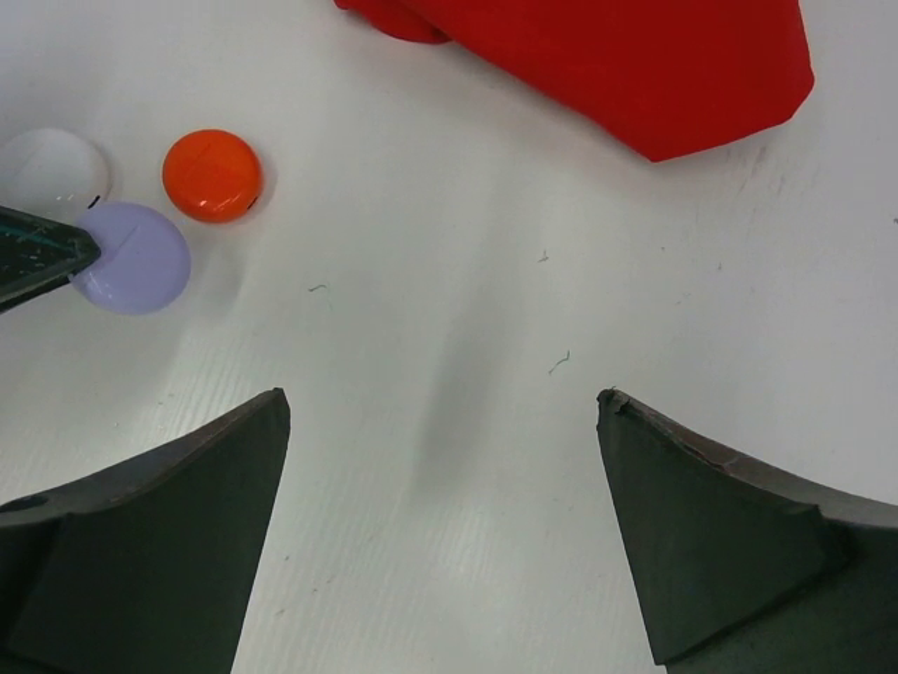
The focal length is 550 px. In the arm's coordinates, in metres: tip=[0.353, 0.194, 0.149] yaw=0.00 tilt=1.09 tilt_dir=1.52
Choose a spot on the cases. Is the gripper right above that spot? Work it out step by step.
Cases: at (133, 257)
Where the gripper would land: (419, 422)
Offset right in the picture ≈ -0.123 m
Offset up in the picture ≈ 0.065 m
Picture right, in the arm's axes = (cos(yaw), sin(yaw)) = (cos(0.00), sin(0.00)) = (1.000, 0.000)
Picture up, in the arm's axes = (-sin(yaw), cos(yaw)) = (0.000, 1.000)
Move = offset right × picture right + offset up × picture up = -0.123 × (1.000, 0.000) + 0.065 × (0.000, 1.000) = (-0.123, 0.065) m
Goal = tip + move = (0.353, 0.194) + (-0.123, 0.065) = (0.230, 0.259) m
Distance to move = √((-0.123)² + 0.065²) = 0.139 m
Lined up (within 0.02 m)? 0.139 ≥ 0.02, so no
